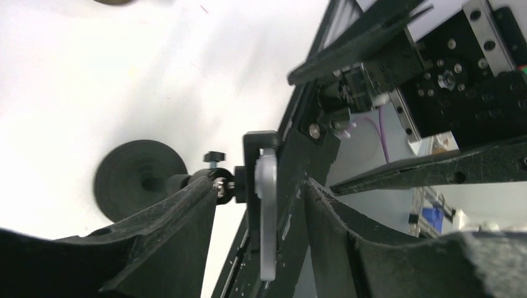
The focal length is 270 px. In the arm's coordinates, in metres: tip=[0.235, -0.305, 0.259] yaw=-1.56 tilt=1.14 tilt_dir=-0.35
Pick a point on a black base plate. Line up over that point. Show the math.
Black base plate: pixel (136, 169)
Where the gripper would land: (258, 181)
Error right in the image ≈ -0.019 m
Error up in the image ≈ 0.019 m
Image right, in the arm's axes = (cos(yaw), sin(yaw)) = (cos(-1.56), sin(-1.56)) = (0.011, -1.000)
Image up, in the arm's axes = (-sin(yaw), cos(yaw)) = (1.000, 0.011)
Move = error right × image right + error up × image up = -0.019 × (0.011, -1.000) + 0.019 × (1.000, 0.011) = (0.019, 0.019) m
New position = tip + move = (0.235, -0.305) + (0.019, 0.019) = (0.254, -0.286) m
Length of the move = √(0.019² + 0.019²) = 0.027 m
Lined up before moving (within 0.02 m)? 0.027 ≥ 0.02, so no
